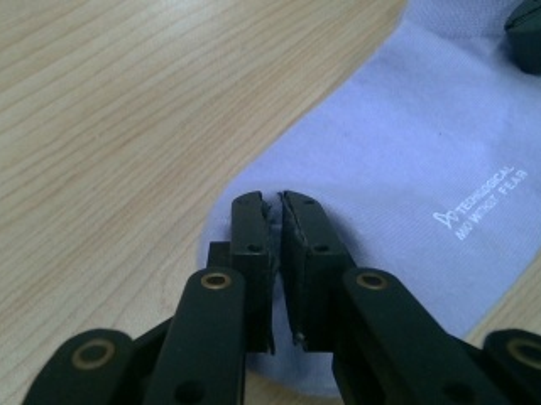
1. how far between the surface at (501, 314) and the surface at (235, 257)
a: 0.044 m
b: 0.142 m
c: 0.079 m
c
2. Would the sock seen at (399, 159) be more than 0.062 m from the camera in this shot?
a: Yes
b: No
a
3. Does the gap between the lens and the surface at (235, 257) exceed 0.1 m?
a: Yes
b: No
b
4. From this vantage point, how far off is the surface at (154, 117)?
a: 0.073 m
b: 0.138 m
b
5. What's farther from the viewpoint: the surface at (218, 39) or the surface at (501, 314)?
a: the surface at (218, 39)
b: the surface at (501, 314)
a
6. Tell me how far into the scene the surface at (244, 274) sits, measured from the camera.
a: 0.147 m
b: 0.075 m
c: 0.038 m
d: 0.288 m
b
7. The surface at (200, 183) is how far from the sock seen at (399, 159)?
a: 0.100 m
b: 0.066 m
b
